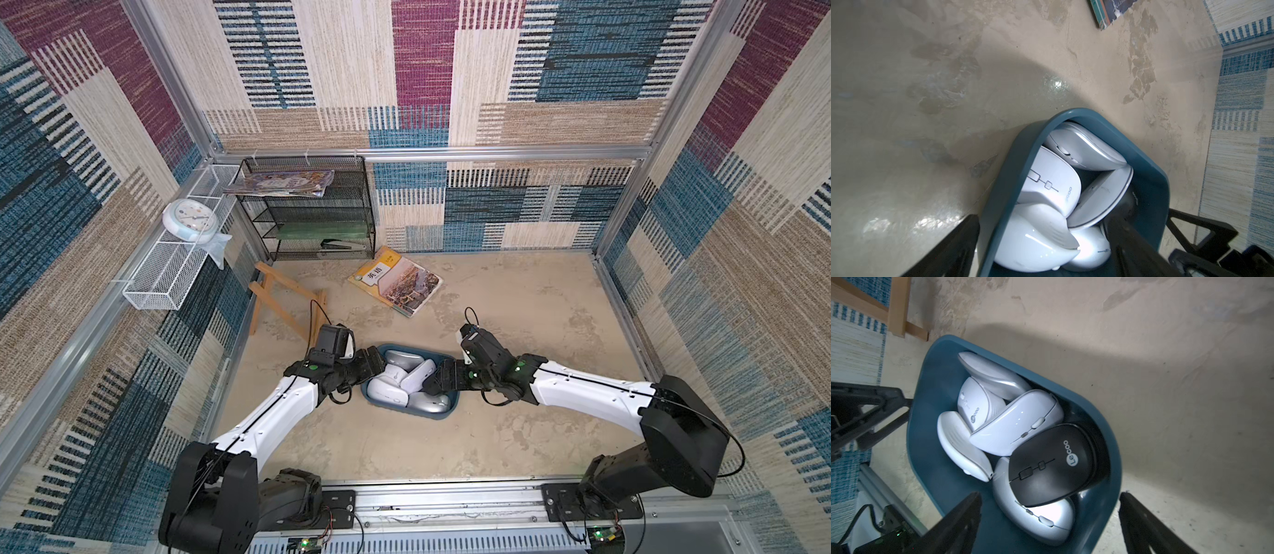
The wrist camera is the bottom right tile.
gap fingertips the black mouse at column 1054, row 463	3.5 cm
